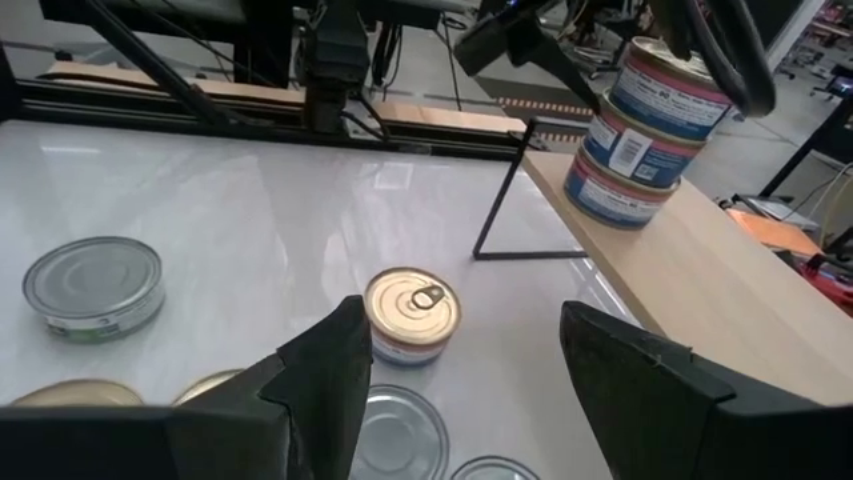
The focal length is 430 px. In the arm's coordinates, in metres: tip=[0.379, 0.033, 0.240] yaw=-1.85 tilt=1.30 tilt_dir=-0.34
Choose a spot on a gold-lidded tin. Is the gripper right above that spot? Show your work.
Gold-lidded tin: at (411, 314)
Going straight down, the gripper lands: below the picture
Gap right in the picture ≈ 0.015 m
Gap up in the picture ≈ 0.184 m
Picture right, in the arm's axes = (cos(yaw), sin(yaw)) = (cos(-1.85), sin(-1.85)) = (-0.276, -0.961)
Picture up, in the arm's axes = (-sin(yaw), cos(yaw)) = (0.961, -0.276)
Move = gap right * picture right + gap up * picture up = 0.015 * (-0.276, -0.961) + 0.184 * (0.961, -0.276) = (0.173, -0.065) m
New position = tip + move = (0.379, 0.033) + (0.173, -0.065) = (0.552, -0.032) m
Length of the move = sqrt(0.173^2 + (-0.065)^2) = 0.185 m
Lined up (within 0.02 m)? 0.185 >= 0.02, so no
